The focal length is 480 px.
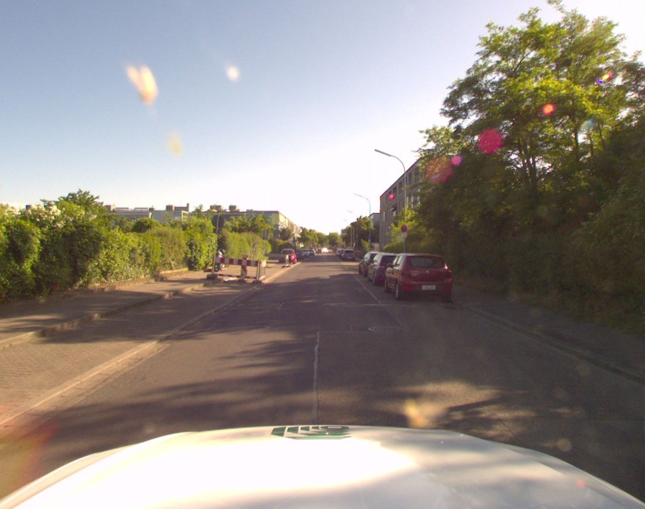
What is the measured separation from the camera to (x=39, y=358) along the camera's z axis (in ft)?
22.0

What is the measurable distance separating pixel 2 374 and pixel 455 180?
48.9 ft

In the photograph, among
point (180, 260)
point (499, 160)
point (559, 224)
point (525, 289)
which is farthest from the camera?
point (180, 260)

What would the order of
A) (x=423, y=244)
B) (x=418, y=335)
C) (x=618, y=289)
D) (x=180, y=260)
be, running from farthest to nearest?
(x=423, y=244)
(x=180, y=260)
(x=618, y=289)
(x=418, y=335)

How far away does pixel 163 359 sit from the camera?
681cm

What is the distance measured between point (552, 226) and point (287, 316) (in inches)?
384

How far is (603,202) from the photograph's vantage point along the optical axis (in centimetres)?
1298

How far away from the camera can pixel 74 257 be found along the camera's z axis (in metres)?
12.5

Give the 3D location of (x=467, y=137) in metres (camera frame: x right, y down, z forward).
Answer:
(5.26, -4.22, 17.50)

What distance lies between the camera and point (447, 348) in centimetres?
767

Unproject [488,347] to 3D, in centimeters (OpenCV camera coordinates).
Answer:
(273, 151, 799)

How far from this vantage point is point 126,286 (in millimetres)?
15896

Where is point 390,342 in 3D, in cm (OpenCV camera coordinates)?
(112, 145, 806)

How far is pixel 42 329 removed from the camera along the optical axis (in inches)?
318

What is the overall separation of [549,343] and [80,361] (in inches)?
304

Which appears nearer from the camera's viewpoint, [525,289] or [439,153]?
[525,289]

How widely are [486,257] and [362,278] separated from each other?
946 cm

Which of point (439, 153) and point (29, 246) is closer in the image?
point (29, 246)

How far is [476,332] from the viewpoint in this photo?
955cm

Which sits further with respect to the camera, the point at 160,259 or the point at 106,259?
the point at 160,259

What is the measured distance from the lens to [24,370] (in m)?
6.12

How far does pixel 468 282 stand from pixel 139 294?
483 inches

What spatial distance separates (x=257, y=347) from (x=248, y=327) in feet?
7.07
